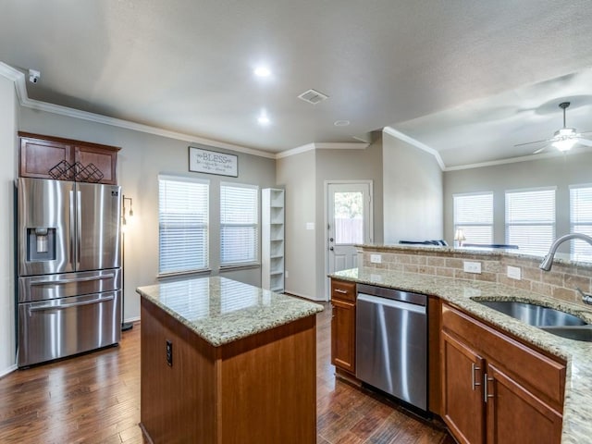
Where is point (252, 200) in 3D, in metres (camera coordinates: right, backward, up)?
(-0.84, -5.42, 0.41)

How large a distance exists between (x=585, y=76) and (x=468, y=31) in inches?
83.7

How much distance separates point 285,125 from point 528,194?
18.3 feet

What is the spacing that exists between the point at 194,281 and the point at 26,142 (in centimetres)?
242

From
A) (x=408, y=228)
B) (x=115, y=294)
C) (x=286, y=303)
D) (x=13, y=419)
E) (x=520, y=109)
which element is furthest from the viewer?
(x=408, y=228)

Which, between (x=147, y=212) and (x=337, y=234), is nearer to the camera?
(x=147, y=212)

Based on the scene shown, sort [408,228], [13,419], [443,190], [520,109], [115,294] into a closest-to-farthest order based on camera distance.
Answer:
[13,419] → [115,294] → [520,109] → [408,228] → [443,190]

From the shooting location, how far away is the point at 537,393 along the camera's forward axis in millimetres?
1151

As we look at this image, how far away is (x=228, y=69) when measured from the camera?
2.58m

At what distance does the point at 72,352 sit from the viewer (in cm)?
293

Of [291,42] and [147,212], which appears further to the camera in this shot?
[147,212]

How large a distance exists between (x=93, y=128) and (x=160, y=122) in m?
0.79

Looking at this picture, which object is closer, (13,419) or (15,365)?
(13,419)

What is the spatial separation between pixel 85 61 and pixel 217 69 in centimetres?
111

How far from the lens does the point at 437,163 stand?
680 centimetres

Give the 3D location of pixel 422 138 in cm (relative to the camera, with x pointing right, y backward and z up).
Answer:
(246, -554, 163)

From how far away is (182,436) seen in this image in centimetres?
140

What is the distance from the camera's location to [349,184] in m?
5.03

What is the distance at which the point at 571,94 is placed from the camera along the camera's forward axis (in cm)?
352

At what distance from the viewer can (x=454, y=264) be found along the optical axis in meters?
2.36

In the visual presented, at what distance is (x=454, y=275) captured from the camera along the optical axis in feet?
7.72

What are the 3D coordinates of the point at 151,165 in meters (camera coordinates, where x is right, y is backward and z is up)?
(-2.10, -4.13, 0.83)

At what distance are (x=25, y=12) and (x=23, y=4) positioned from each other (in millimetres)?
89
